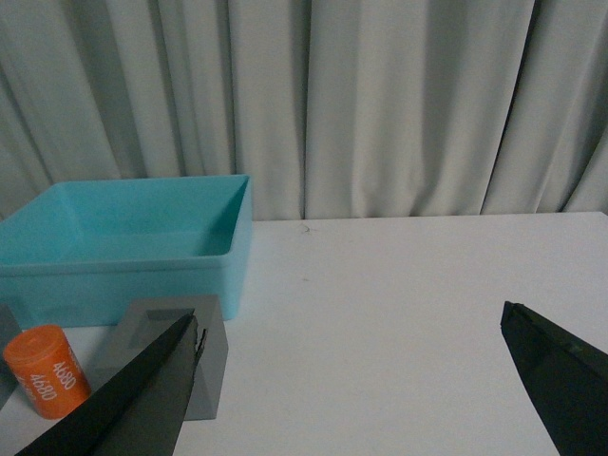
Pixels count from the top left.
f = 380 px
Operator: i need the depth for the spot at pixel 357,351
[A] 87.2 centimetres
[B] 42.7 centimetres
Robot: B
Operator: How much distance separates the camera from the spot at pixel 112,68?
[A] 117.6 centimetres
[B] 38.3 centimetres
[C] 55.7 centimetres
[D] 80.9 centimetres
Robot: C
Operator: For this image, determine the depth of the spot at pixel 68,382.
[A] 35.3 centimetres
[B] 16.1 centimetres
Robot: A
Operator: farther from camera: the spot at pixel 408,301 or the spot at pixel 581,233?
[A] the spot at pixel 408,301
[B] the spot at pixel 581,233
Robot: B
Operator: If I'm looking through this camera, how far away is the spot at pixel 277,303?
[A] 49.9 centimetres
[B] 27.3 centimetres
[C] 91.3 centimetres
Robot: A
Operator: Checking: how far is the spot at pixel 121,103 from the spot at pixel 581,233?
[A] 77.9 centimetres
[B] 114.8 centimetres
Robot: A
